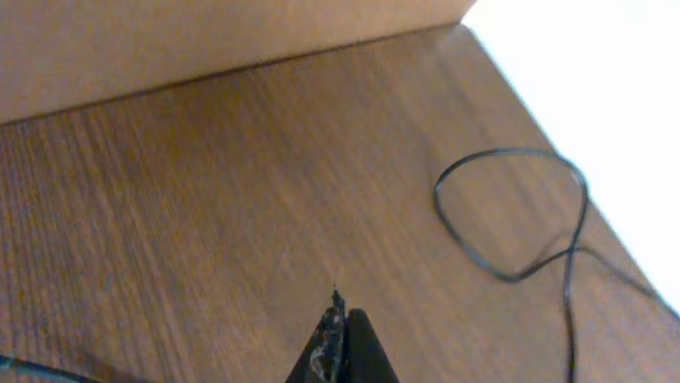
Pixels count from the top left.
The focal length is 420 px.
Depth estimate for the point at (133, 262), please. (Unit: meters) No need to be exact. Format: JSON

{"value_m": 0.20}

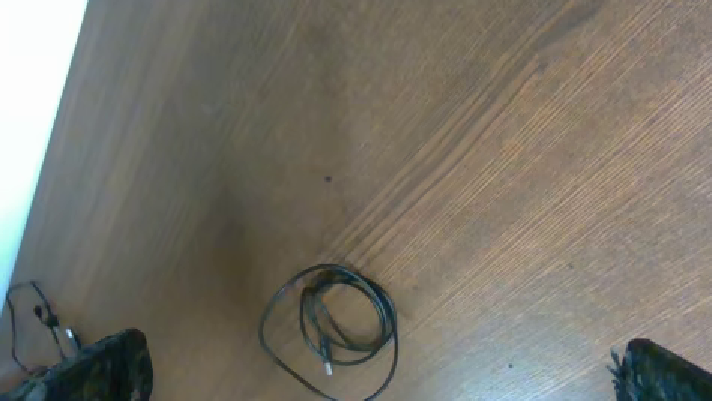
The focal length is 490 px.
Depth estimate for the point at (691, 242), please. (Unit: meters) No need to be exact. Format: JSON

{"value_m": 0.30}

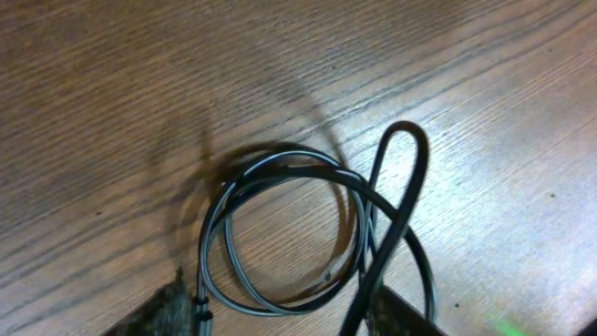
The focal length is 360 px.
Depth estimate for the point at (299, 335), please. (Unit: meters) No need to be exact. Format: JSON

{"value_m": 0.19}

